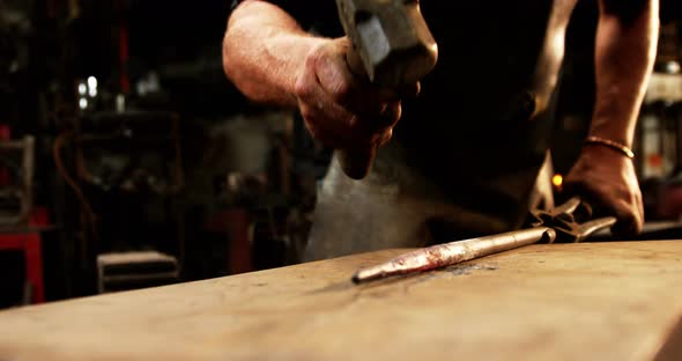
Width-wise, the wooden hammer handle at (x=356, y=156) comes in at 3.6 cm.
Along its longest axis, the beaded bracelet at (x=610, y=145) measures 7.0 cm.
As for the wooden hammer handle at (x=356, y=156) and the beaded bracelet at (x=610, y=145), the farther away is the beaded bracelet.
